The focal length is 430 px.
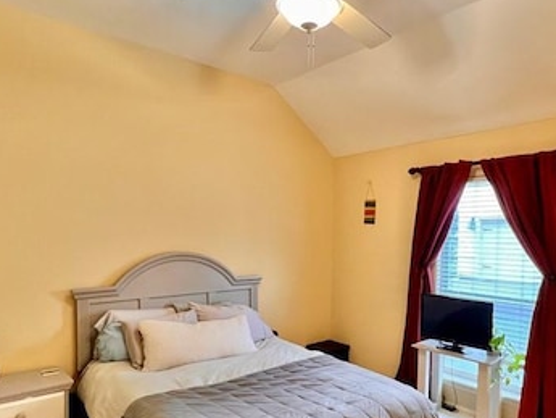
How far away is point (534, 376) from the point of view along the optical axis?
284cm

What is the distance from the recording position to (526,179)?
3.04 metres

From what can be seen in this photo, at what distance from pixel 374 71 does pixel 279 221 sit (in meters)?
1.61

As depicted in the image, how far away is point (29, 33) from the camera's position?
3031mm

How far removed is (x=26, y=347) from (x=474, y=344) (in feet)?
10.4

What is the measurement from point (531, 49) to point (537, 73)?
21 cm

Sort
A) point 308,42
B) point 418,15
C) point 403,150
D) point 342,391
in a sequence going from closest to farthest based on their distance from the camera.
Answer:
point 342,391, point 418,15, point 308,42, point 403,150

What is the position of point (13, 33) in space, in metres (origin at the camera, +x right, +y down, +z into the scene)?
(-1.67, -1.10, 2.97)

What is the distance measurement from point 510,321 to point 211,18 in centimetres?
310

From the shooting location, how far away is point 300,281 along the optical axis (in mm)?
4319

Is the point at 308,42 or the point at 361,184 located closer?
the point at 308,42

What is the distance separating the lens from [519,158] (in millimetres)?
3082

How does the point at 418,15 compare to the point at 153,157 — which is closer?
the point at 418,15

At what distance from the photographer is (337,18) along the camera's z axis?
82.4 inches

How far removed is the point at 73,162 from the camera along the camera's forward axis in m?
3.14

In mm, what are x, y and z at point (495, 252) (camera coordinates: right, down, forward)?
(1778, 364, 3343)

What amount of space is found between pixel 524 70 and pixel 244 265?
2.65 metres

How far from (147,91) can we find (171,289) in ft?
5.09

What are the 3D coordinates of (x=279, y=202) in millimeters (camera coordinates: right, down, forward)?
(34, -41, 4199)

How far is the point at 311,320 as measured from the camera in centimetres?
439

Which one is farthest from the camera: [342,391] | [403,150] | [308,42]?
[403,150]

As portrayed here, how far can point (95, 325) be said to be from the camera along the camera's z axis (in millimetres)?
3073

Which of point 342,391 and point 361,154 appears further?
point 361,154
